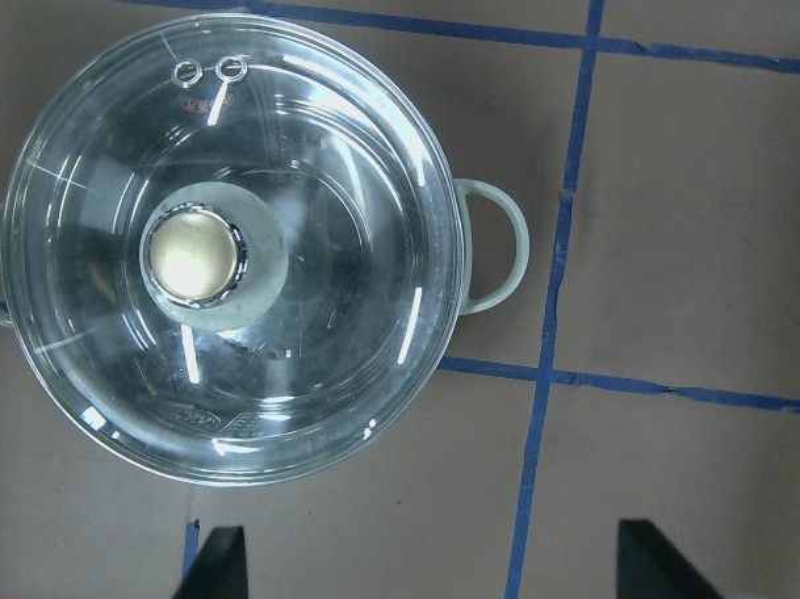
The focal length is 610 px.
Operator: can u tell if the lid located at column 231, row 235 is left or right of gripper
Robot: left
Operator: How far to go forward till I'm level with the lid located at column 231, row 235? Answer in centimetres.
Robot: 10.8
